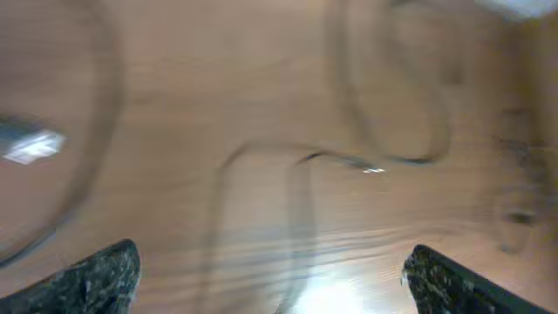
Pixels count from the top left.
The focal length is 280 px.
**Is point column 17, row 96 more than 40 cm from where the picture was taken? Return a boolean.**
False

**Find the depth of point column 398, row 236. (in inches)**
13.0 in

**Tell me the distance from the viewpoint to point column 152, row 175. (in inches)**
8.5 in

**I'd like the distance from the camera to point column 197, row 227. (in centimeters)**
22.5 cm

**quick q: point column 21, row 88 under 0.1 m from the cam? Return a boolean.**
False

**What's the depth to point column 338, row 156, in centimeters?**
30.7 cm

